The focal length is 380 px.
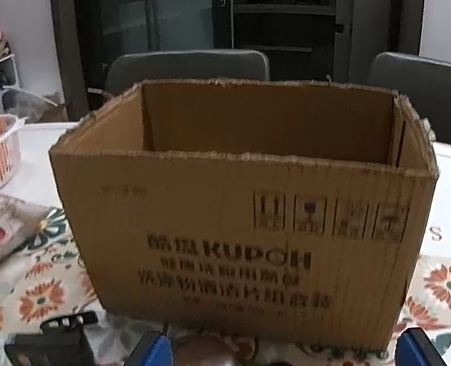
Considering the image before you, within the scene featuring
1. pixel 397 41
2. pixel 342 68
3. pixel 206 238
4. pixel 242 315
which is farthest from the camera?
pixel 342 68

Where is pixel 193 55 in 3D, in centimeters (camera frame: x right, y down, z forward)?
(-6.8, -25.2, 73.3)

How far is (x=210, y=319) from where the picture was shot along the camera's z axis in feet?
0.875

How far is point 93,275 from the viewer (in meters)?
0.278

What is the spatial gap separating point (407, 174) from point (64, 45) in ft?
5.995

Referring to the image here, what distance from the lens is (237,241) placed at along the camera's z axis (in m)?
0.218

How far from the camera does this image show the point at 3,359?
26.1 centimetres

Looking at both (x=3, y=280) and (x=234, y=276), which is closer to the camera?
(x=234, y=276)

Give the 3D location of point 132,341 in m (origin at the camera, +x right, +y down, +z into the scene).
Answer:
(-0.075, 0.120, 0.273)

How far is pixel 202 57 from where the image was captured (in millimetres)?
726

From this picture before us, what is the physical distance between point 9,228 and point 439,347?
433mm

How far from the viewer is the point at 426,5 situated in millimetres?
1098

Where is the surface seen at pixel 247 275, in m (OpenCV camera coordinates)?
(0.013, 0.057, 0.230)

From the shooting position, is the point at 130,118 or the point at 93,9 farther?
the point at 93,9

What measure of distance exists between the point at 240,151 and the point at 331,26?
3035 mm

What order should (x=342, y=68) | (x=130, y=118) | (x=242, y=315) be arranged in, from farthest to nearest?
(x=342, y=68) > (x=130, y=118) > (x=242, y=315)

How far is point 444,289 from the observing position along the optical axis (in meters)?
0.287

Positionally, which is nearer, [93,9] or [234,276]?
[234,276]

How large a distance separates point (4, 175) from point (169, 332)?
427mm

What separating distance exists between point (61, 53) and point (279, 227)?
5.850 ft

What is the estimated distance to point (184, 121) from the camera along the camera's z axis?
0.352 metres

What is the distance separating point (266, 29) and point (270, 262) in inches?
128.79

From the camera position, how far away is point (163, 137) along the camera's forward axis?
0.367 meters
